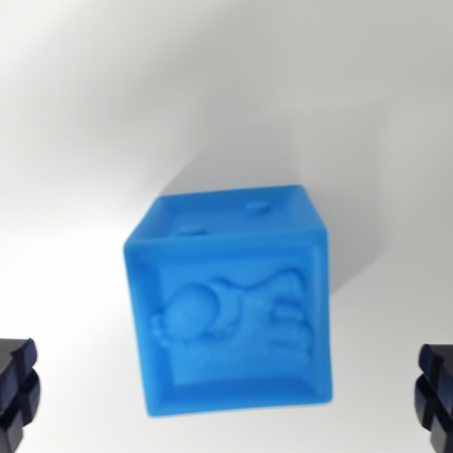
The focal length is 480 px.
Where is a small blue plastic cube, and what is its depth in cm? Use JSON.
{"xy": [228, 264], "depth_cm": 12.8}
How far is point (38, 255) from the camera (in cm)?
17.8
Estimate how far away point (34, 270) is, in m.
0.18
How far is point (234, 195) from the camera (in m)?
0.16
